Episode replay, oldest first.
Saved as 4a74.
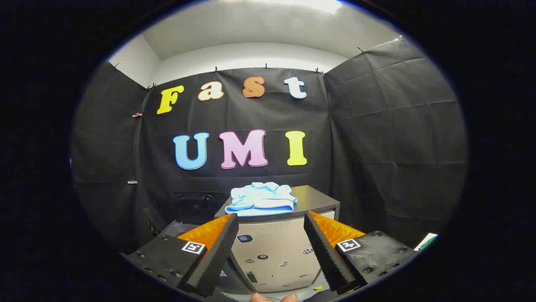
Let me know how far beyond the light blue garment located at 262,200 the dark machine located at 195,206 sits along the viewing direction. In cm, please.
20.0 cm.

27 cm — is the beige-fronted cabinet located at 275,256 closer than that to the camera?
No.

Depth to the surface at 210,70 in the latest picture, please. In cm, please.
102.1 cm.

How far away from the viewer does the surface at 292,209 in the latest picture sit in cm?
34.7 cm.

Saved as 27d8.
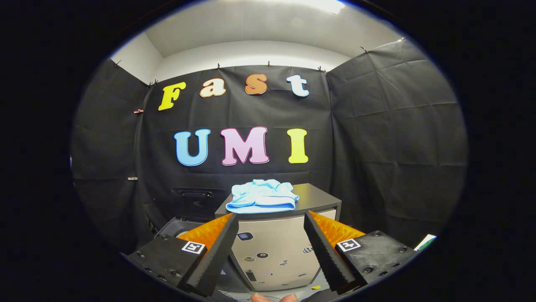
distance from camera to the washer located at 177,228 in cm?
50.0 cm.

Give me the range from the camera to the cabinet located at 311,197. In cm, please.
41.9 cm.

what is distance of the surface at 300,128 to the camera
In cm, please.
105.0 cm.

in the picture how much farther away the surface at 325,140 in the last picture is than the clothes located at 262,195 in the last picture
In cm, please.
64.1 cm.

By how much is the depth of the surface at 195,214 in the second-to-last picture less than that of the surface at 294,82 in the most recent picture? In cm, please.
44.7 cm.

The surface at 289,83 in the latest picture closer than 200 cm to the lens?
Yes.

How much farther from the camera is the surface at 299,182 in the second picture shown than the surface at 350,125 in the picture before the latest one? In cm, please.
18.4 cm.

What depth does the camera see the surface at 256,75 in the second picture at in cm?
103.9 cm.

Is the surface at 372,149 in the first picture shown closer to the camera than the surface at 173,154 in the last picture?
Yes.

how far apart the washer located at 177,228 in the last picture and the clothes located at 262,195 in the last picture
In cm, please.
56.1 cm.

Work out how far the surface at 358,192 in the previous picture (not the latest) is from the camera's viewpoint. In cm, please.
80.0 cm.

